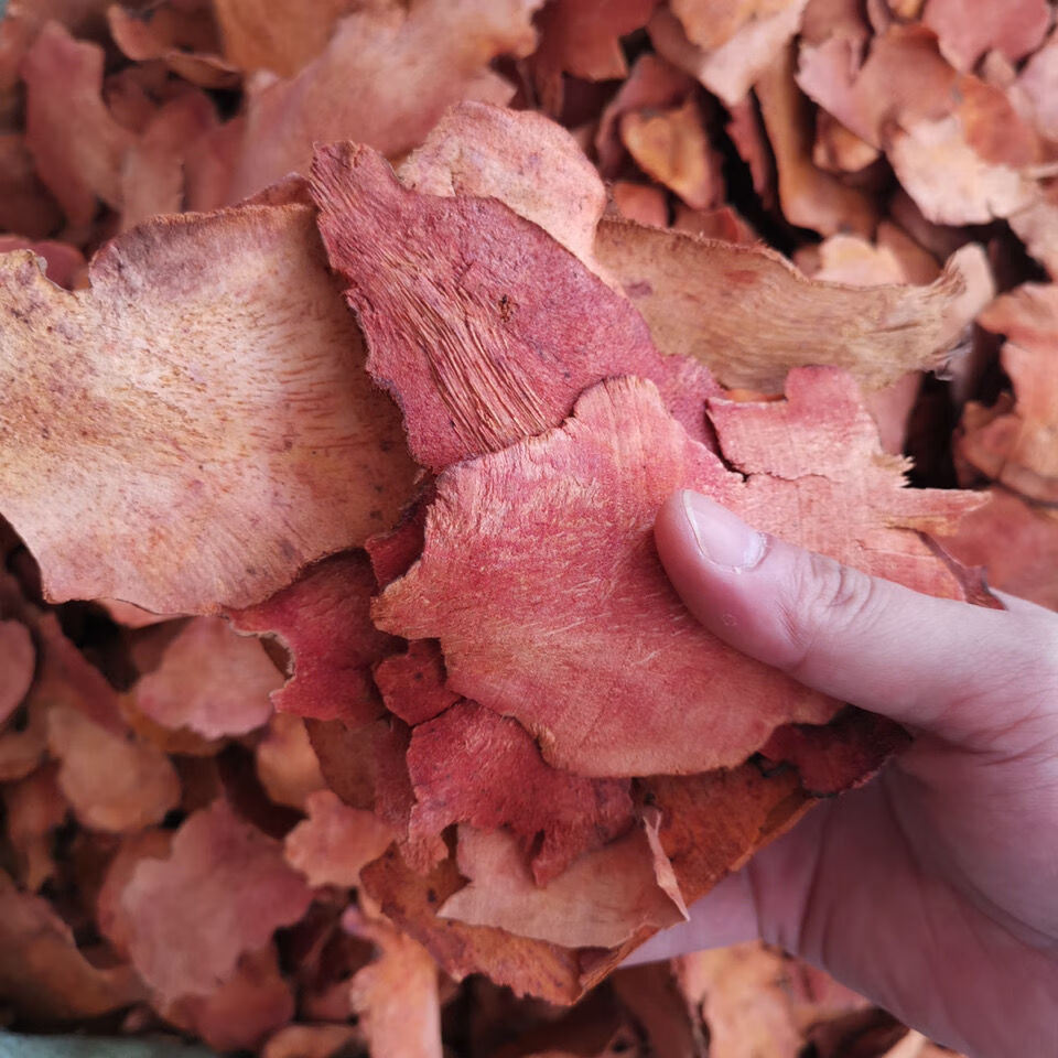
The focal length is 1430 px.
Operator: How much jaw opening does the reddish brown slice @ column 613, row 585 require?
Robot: ~5.8 cm
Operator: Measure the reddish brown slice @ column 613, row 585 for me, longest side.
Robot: ~8.8 cm
